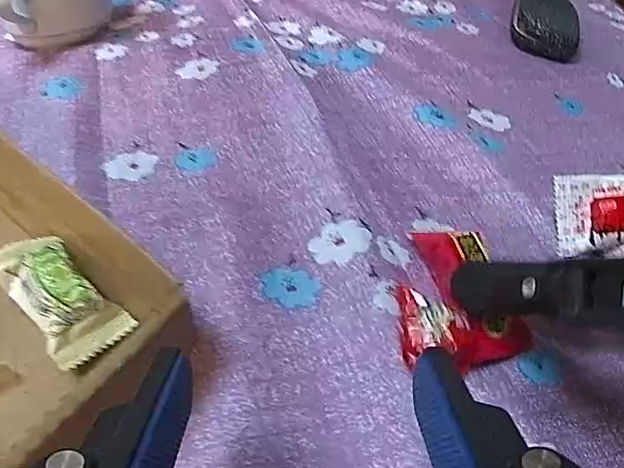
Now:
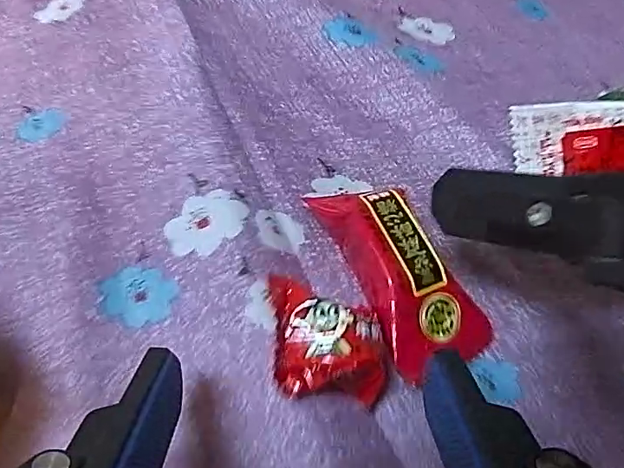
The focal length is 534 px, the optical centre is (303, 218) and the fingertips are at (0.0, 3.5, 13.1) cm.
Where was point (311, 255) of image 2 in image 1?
[414, 271]
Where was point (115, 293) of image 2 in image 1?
[272, 283]
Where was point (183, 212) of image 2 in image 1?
[322, 234]
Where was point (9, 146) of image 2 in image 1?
[169, 171]
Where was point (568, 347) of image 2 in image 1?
[589, 350]
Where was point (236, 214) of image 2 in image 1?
[363, 237]
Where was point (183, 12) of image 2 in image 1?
[306, 87]
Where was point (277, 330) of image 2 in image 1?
[400, 314]
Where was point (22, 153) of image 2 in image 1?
[182, 178]
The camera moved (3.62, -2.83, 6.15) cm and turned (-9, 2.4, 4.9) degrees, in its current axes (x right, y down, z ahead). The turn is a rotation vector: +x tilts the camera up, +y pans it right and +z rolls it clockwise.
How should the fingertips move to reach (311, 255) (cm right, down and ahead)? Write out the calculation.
Match in image 1: (414, 271)
Lens distortion: small
With the camera's turn undone = (414, 271) rotated by (9, -2.4, -4.9) degrees = (391, 178)
Parallax in x = 391 - 311 = 80 px
Pixels from centre = 391 - 303 = 88 px
Depth = (focal length · move right - pixels from centre · move ahead) / parallax = (534 · 3.62 - 88 · 6.15) / 80 = (1933.08 - 541.2) / 80 = 1391.88 / 80 = 17.4 cm
Right of the camera = (x - centre x) · depth / focal length = (311 - 303) · 17.4 / 534 = 0.3 cm
Down from the camera = (y - centre y) · depth / focal length = (255 - 218) · 17.4 / 534 = 1.2 cm
From the fingertips = (right, down, depth) - fingertips = (0.3, 1.2, 17.4) - (0.0, 3.5, 13.1) = (0.3, -2.3, 4.3) cm
If I closed now, would that point be between the fingertips? no
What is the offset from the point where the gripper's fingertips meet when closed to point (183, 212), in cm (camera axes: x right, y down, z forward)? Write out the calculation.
Match in image 1: (322, 234)
Lens distortion: small
With the camera's turn undone = (322, 234) rotated by (9, -2.4, -4.9) degrees = (297, 149)
Parallax in x = 297 - 183 = 114 px
Pixels from centre = 297 - 303 = -6 px
Depth = (focal length · move right - pixels from centre · move ahead) / parallax = (534 · 3.62 - (-6) · 6.15) / 114 = (1933.08 - (-36.9)) / 114 = 1969.98 / 114 = 17.3 cm
Right of the camera = (x - centre x) · depth / focal length = (183 - 303) · 17.3 / 534 = -3.9 cm
Down from the camera = (y - centre y) · depth / focal length = (212 - 218) · 17.3 / 534 = -0.2 cm
From the fingertips = (right, down, depth) - fingertips = (-3.9, -0.2, 17.3) - (0.0, 3.5, 13.1) = (-3.9, -3.7, 4.2) cm
If I closed now, would that point be between the fingertips? no
